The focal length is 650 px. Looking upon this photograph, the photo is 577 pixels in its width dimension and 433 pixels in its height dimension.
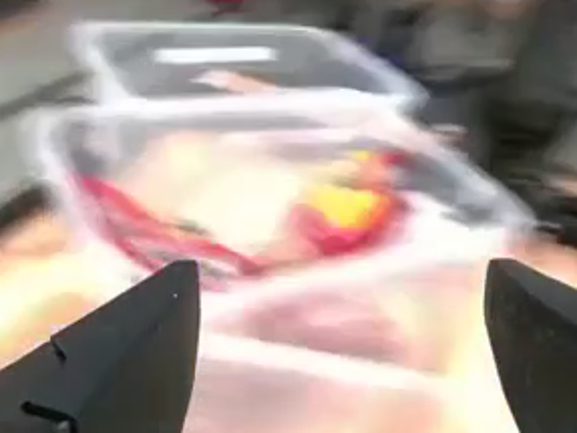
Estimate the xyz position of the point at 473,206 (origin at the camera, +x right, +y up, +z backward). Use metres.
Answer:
(0.118, 0.007, -0.419)

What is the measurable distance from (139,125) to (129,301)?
1.158 feet

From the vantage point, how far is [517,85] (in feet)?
1.997

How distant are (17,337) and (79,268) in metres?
0.085

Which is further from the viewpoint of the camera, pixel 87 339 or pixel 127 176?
pixel 127 176

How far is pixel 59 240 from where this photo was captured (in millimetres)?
552

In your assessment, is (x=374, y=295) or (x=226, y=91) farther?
(x=226, y=91)

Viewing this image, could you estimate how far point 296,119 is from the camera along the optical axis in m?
0.474

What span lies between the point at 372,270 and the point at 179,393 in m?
0.230

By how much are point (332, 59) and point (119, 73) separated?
0.200 m

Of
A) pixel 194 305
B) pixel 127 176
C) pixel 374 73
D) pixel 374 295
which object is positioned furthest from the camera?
pixel 374 73

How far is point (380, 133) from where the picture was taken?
48.9cm

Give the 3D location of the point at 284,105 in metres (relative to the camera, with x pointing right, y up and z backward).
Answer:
(-0.003, 0.080, -0.465)

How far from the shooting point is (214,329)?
10.98 inches

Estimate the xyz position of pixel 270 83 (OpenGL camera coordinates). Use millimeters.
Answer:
(-18, 131, -632)

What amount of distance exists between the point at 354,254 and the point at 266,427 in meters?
0.162

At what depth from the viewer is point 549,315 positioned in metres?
0.085

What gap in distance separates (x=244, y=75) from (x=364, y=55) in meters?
0.117

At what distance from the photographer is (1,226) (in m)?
0.541

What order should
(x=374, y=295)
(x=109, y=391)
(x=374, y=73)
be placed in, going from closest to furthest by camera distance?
(x=109, y=391) < (x=374, y=295) < (x=374, y=73)

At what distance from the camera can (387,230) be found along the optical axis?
0.346 m

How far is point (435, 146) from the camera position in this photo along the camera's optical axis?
17.89 inches
